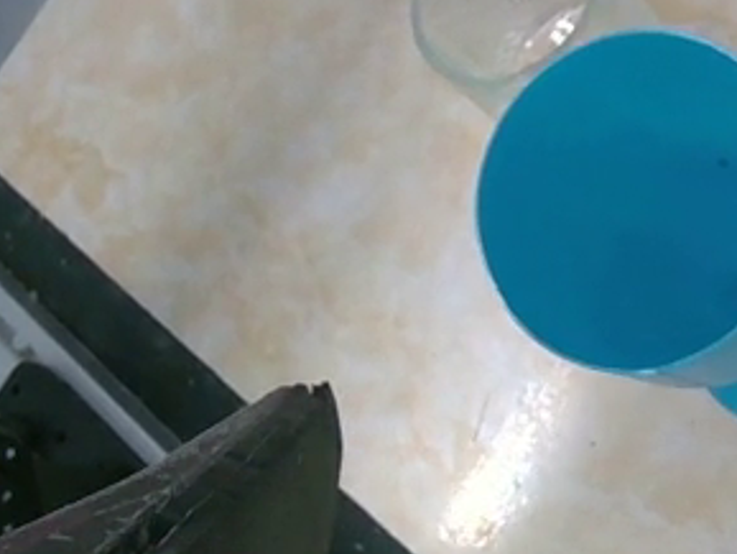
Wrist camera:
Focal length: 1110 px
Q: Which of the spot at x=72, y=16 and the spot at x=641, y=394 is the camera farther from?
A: spot at x=72, y=16
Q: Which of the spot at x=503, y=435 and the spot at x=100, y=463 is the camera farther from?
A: spot at x=100, y=463
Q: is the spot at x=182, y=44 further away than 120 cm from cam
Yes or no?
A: No.
